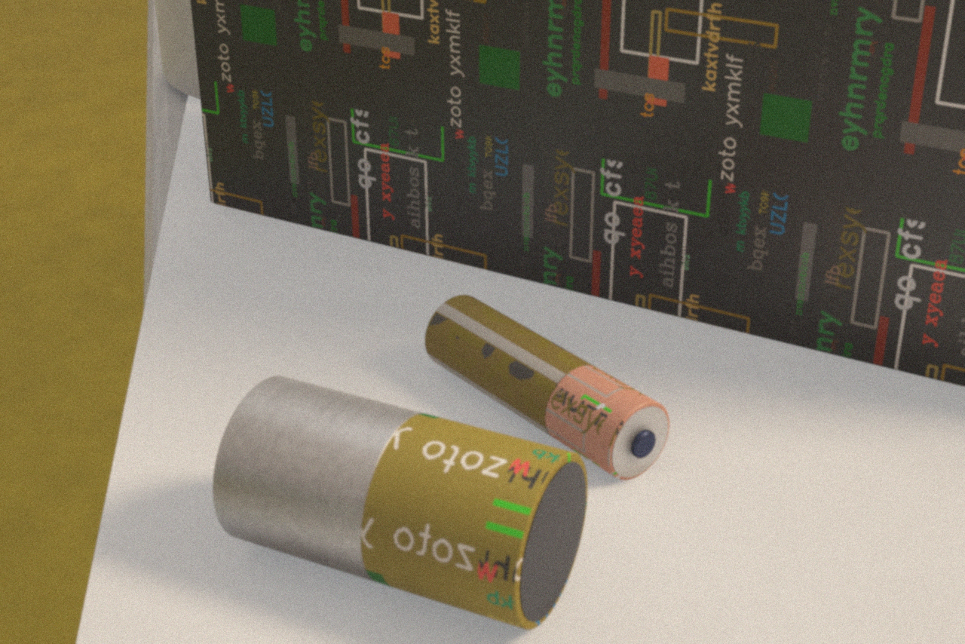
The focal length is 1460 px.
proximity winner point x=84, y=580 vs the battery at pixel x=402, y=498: The battery at pixel x=402, y=498
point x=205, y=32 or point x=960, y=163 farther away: Point x=205, y=32
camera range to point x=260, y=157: 329 mm
